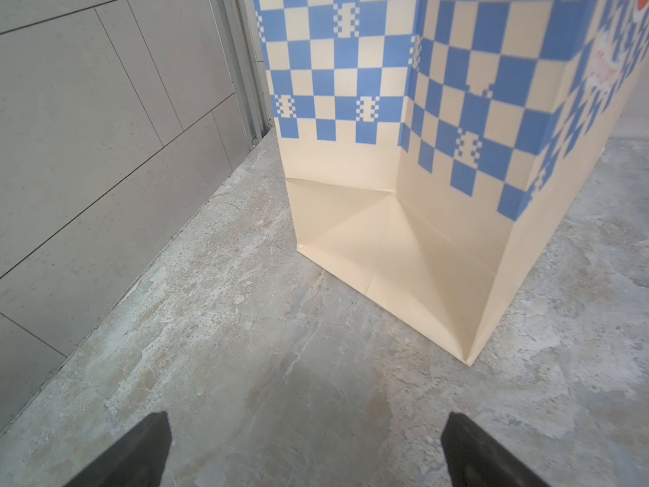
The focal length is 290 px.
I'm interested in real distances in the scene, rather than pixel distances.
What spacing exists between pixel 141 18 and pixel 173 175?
0.13 metres

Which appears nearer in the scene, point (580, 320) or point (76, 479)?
point (76, 479)

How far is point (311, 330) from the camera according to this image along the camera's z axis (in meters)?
0.20

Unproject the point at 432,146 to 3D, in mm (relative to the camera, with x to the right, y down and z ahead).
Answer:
(50, -42, 140)

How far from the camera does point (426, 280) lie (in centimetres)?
17.6

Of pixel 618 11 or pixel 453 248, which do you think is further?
pixel 453 248

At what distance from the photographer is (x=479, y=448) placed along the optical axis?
75 mm

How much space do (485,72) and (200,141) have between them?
317 millimetres

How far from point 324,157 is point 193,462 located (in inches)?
7.03

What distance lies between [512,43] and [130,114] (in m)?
0.30

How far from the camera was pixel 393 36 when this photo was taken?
0.13 metres

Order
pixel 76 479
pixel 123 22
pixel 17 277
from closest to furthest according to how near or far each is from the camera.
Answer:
pixel 76 479
pixel 17 277
pixel 123 22

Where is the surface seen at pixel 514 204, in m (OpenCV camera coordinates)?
(0.071, -0.013, 0.114)

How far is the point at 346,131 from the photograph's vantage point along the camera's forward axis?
16.5cm

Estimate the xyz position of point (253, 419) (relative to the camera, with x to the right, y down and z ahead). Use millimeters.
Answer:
(-41, 96, 162)

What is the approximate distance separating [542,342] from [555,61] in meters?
0.15

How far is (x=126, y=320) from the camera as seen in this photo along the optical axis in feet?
0.74

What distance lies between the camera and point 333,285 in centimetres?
22.3

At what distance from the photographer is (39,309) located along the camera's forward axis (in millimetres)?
216

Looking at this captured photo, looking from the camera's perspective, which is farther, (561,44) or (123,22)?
(123,22)

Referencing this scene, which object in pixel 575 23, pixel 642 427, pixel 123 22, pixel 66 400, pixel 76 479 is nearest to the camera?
pixel 76 479

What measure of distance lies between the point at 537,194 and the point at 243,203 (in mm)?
269

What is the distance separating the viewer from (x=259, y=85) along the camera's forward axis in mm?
423
